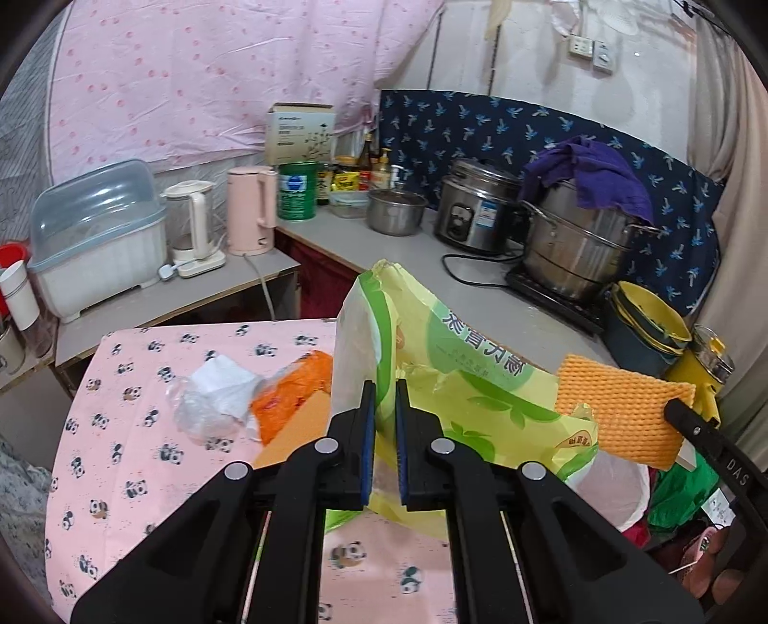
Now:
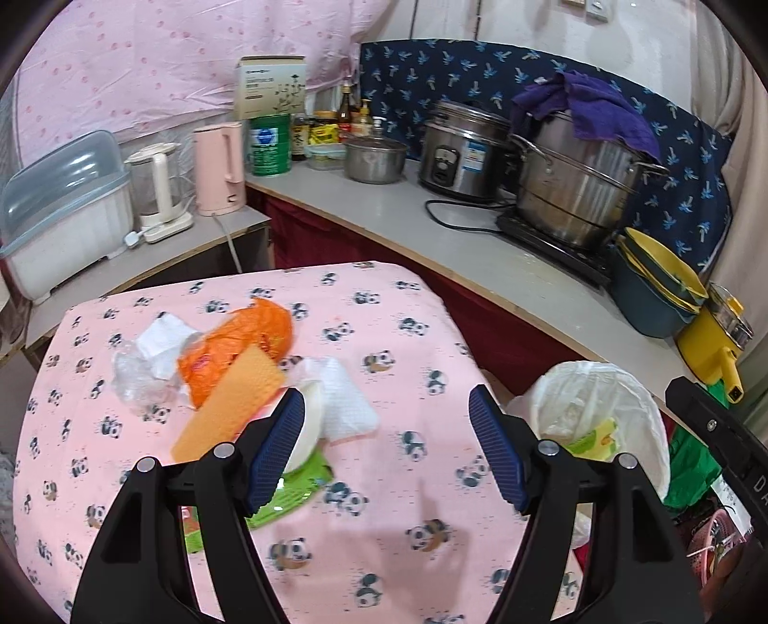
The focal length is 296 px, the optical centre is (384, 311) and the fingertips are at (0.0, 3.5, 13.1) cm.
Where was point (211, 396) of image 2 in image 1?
[281, 432]
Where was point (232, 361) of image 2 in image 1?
[299, 403]
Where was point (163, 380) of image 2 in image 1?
[231, 416]
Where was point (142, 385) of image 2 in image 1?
[213, 420]
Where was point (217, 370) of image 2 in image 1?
[285, 410]
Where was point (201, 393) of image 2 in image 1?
[271, 429]
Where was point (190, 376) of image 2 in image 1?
[262, 414]
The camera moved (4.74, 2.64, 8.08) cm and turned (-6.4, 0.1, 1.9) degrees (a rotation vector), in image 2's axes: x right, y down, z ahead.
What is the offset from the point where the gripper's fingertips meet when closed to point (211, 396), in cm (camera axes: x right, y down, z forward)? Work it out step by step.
Same point in image 1: (281, 432)
Lens distortion: too large to triangulate
Depth by eye ≈ 22.1 cm
Right of the camera ≈ -15.3 cm
Down from the camera ≈ 7.5 cm
Offset = (right, down, depth) - fingertips = (-15.3, 7.5, 22.1) - (0.0, 3.5, 13.1) = (-15.3, 4.0, 9.0) cm
Between the fingers? no
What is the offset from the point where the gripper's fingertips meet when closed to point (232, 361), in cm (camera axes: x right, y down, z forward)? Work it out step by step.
Same point in image 1: (299, 403)
Lens distortion: too large to triangulate
Depth by eye ≈ 25.5 cm
Right of the camera ≈ -14.7 cm
Down from the camera ≈ 4.8 cm
Offset = (right, down, depth) - fingertips = (-14.7, 4.8, 25.5) - (0.0, 3.5, 13.1) = (-14.7, 1.3, 12.4) cm
Between the fingers? no
